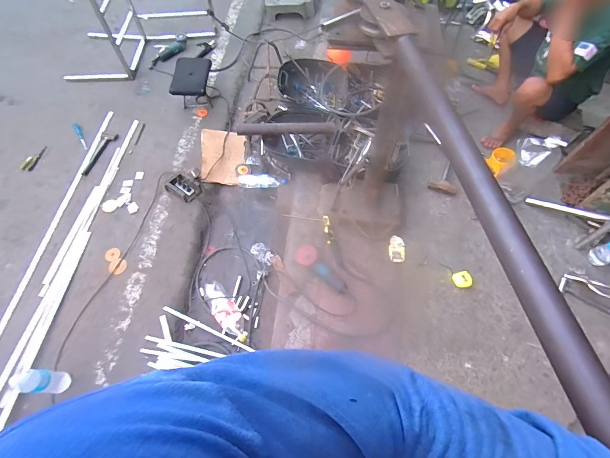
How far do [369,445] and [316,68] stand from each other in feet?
6.730

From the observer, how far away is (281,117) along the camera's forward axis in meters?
1.823

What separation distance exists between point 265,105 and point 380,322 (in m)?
1.536

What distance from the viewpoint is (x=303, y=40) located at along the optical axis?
2.407 meters

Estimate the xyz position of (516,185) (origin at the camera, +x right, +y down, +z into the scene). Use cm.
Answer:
(105.1, -21.8, 156.3)

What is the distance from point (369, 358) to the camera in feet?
0.879

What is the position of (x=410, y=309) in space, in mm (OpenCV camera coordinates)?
(461, 354, 1377)

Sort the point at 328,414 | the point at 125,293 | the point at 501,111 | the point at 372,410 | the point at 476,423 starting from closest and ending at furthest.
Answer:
the point at 328,414, the point at 372,410, the point at 476,423, the point at 125,293, the point at 501,111

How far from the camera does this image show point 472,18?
86.38 inches

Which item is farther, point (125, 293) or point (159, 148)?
point (159, 148)

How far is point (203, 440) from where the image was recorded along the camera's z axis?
125mm

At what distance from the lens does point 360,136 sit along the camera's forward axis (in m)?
1.716

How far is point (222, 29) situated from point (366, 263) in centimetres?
217.4

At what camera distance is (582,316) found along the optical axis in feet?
4.633

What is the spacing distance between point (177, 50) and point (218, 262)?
1757 millimetres

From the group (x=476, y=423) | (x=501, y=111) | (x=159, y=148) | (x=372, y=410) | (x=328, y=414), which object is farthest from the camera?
(x=159, y=148)

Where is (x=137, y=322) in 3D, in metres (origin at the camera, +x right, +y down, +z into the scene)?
(-0.767, 0.428, 1.445)

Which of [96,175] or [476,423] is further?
[96,175]

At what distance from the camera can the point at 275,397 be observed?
0.590 ft

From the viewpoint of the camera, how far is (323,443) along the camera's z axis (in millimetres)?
172

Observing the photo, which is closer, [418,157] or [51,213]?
[418,157]

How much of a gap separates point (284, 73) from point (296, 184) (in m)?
0.696

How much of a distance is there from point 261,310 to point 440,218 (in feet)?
3.226
